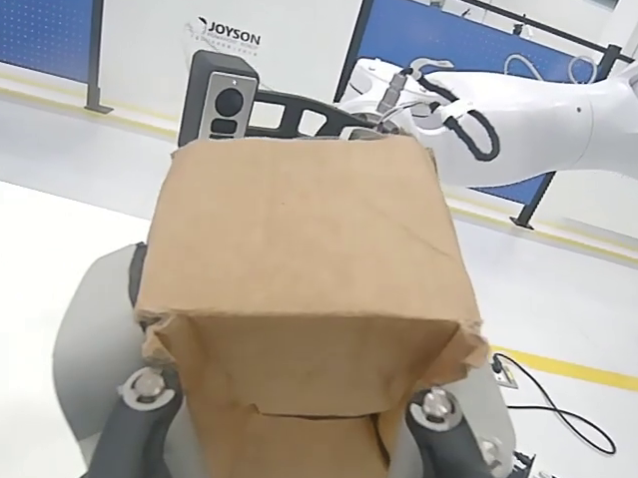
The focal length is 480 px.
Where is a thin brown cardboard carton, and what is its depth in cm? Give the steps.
Position in the image: (309, 289)
Opposite edges: (147, 333), (479, 322)
Size in pixels = sqrt((479 - 147)^2 + (333 - 322)^2) = 332 px
True size: about 6.5 cm
Distance from the camera = focal length * true size / size in pixels = 480 * 6.5 / 332 = 9.4 cm
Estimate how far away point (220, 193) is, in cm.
11.7
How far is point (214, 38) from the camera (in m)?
2.615
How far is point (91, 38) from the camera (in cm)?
260.7
